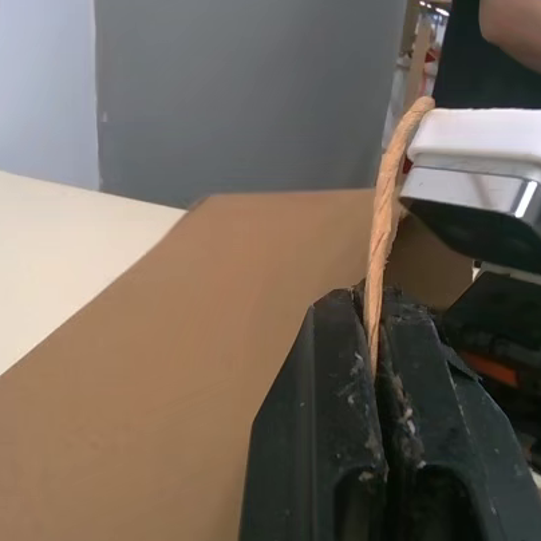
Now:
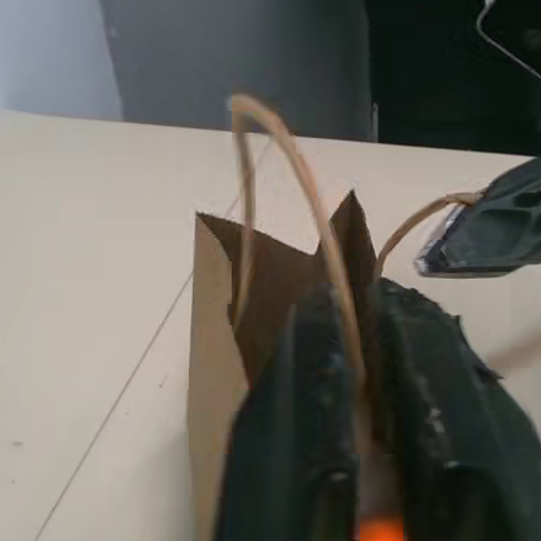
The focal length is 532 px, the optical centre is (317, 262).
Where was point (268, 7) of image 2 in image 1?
[251, 116]
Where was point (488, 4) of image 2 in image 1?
moved
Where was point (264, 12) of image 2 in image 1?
[247, 120]
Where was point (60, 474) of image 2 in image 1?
out of view
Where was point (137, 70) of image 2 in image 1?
[121, 154]
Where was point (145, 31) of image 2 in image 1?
[134, 120]
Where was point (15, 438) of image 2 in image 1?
out of view
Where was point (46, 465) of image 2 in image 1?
out of view
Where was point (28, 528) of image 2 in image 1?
out of view
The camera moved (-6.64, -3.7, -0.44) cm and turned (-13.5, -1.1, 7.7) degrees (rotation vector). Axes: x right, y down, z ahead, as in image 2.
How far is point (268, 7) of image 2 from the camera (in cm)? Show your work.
In image 1: (251, 116)
Lens distortion: small
Corrected for the turn = (251, 116) rotated by (13.5, 1.1, -7.7) degrees = (226, -19)
Disparity in x = 226 - 268 = -42 px
Pixels from centre = 226 - 317 = -91 px
Depth = (focal length * move right - pixels from centre * move ahead) / disparity = (532 * (-6.64) - (-91) * (-0.44)) / (-42) = (-3532.48 - 40.04) / (-42) = -3572.52 / (-42) = 85.1 cm
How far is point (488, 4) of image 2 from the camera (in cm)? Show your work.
In image 1: it moved, so can't triangulate
Depth ~ 18.5 cm
